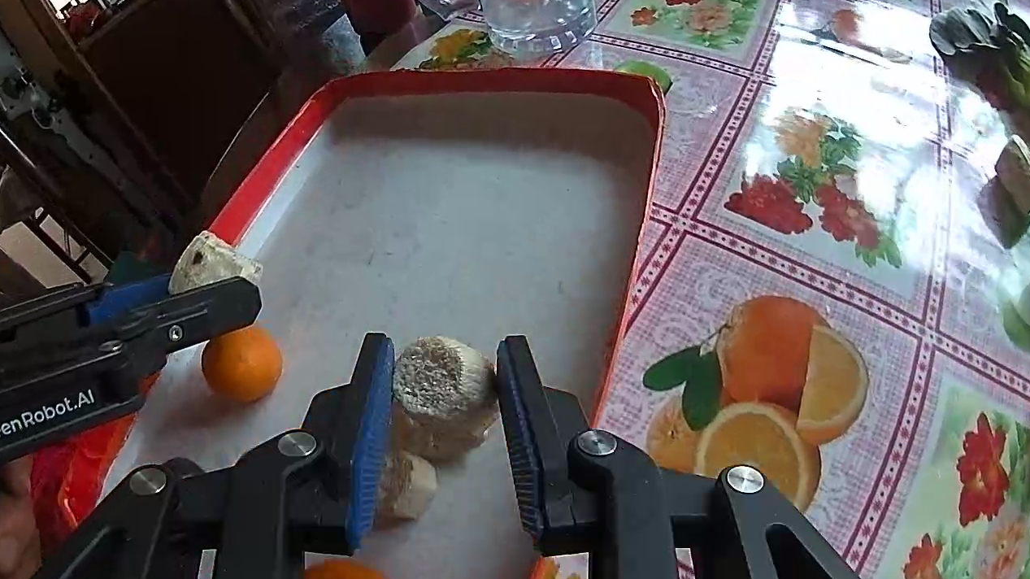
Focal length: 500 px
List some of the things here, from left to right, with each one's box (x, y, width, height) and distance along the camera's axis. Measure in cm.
orange fruit: [202, 324, 80, 79]; 18.6 cm
orange fruit: [645, 394, 55, 79]; 14.3 cm
orange fruit: [695, 403, 125, 108]; 13.0 cm
orange fruit: [716, 295, 108, 116]; 15.0 cm
orange fruit: [797, 325, 72, 121]; 12.9 cm

